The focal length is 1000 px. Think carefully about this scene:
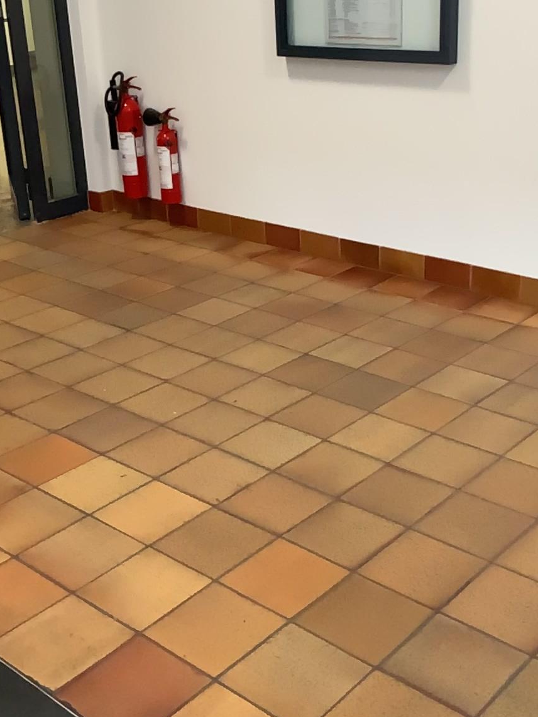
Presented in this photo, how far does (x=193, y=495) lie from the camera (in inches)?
115

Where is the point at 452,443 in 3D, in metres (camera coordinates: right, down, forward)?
(0.58, 0.27, 3.16)

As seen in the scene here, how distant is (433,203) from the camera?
14.7ft

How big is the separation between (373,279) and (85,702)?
2799 millimetres

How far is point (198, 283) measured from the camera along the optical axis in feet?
15.2

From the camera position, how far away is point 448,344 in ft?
12.7

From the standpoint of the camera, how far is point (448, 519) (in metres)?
2.76

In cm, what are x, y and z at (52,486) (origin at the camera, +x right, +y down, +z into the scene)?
(-64, 37, 299)

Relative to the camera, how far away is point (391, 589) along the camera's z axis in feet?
8.15

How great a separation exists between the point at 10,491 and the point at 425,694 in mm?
1401

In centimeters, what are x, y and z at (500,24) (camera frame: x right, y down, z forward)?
(93, -134, 395)

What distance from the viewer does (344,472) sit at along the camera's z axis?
9.90ft

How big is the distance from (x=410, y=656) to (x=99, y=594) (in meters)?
0.78

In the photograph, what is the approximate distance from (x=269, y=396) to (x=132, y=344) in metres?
0.74

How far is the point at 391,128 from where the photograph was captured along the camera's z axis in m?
4.47

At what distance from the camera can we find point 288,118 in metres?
4.84
